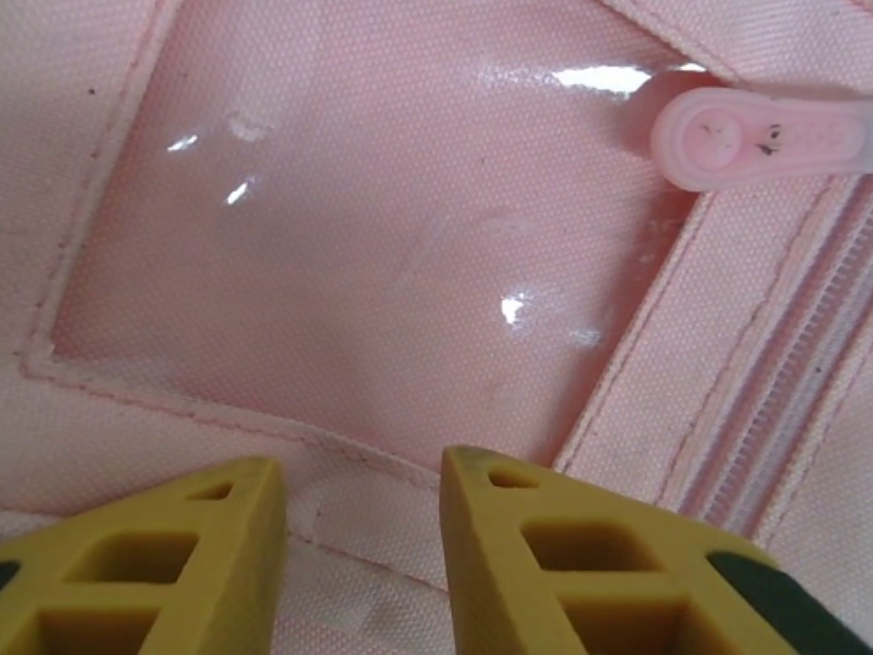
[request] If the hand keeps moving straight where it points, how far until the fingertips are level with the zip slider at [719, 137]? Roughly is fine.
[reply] 3 centimetres.
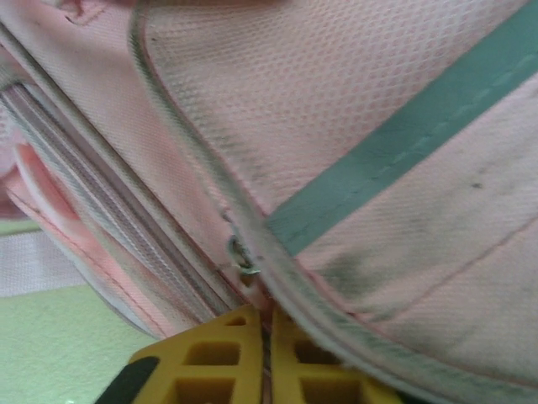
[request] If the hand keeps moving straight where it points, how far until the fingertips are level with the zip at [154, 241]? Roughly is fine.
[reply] 1 centimetre.
